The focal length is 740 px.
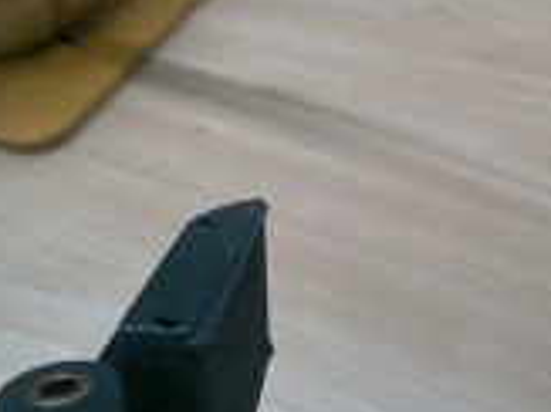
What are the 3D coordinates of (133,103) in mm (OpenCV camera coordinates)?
(-46, -34, 252)

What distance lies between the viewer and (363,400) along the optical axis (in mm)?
171

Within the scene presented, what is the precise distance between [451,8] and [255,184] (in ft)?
0.347

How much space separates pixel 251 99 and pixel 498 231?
9.4cm

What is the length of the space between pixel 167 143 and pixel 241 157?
0.025 metres

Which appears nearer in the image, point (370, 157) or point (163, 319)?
point (163, 319)

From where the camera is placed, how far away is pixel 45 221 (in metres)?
0.223

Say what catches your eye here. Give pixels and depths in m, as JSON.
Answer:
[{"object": "wooden coaster", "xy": [52, 59], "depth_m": 0.267}]

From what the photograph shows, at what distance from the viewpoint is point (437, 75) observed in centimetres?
24.0

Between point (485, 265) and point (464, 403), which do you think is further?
point (485, 265)

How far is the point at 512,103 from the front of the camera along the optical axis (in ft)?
0.746

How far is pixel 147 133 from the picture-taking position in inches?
9.51

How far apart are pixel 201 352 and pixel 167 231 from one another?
0.474 feet

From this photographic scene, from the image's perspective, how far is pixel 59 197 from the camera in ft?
0.750

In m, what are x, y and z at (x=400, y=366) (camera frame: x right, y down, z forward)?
(0.031, 0.039, 0.175)

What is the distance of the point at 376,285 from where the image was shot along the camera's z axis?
191mm

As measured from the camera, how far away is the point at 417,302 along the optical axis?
18.6 cm

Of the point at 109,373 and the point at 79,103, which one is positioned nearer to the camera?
the point at 109,373
